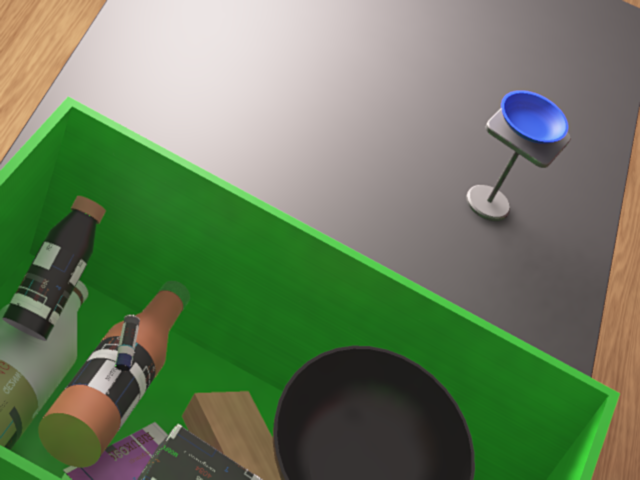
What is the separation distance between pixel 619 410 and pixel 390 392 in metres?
1.76

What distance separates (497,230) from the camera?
1952mm

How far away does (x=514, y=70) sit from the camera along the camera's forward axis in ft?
7.18

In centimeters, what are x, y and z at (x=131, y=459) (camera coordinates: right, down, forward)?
(-17.0, 19.8, 143.9)

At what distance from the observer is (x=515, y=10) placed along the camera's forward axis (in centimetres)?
228.7

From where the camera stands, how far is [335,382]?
1.42 meters

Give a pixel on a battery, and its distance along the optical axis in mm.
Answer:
[127,343], 1420 mm

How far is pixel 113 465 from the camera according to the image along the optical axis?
142.3cm

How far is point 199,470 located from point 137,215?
34.7 cm

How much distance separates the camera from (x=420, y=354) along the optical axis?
156.1 centimetres

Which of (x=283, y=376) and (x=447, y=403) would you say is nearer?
(x=447, y=403)

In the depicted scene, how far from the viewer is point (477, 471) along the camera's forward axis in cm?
163.0

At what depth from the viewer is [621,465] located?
3011mm

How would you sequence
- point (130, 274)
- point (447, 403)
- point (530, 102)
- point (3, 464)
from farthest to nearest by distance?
point (530, 102) → point (130, 274) → point (447, 403) → point (3, 464)

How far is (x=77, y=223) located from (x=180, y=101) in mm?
470

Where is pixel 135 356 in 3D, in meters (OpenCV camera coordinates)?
(-0.167, 0.105, 1.442)

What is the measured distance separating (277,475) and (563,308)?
0.56m

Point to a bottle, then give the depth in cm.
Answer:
(55,271), 146.6 cm

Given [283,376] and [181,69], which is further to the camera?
[181,69]
